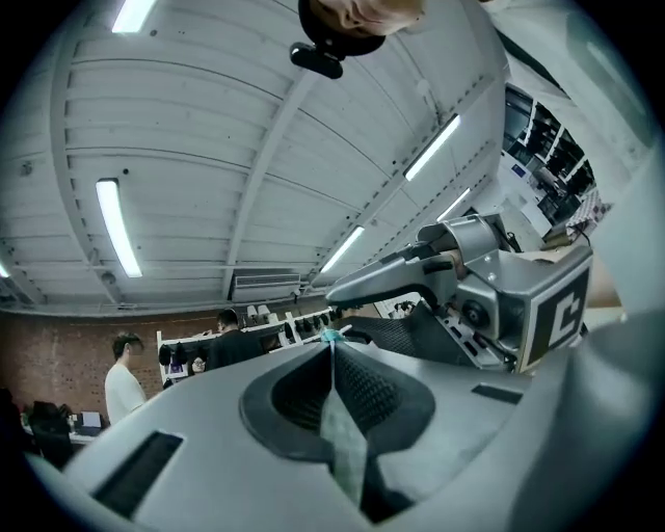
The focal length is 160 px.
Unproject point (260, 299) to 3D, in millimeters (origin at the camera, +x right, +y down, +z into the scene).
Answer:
(-1477, 710, 3110)

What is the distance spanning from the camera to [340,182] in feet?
6.69

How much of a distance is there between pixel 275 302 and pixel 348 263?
7.138ft

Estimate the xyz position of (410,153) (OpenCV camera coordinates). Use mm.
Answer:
(1276, -1795, 2017)

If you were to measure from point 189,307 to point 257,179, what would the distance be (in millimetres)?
2446

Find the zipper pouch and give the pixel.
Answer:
(340, 437)

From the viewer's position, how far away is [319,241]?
296.9 centimetres

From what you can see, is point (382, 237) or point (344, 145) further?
point (382, 237)

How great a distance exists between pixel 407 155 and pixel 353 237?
1.62m

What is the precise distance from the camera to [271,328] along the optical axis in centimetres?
245.1

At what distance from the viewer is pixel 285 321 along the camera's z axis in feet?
8.29

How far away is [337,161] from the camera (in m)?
1.75

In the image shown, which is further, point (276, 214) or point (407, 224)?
point (407, 224)

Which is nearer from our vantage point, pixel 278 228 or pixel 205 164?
pixel 205 164

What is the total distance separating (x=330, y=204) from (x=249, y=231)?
1.26 metres

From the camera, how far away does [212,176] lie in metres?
1.22

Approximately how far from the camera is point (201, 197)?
1325mm

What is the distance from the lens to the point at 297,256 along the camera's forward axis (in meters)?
3.05
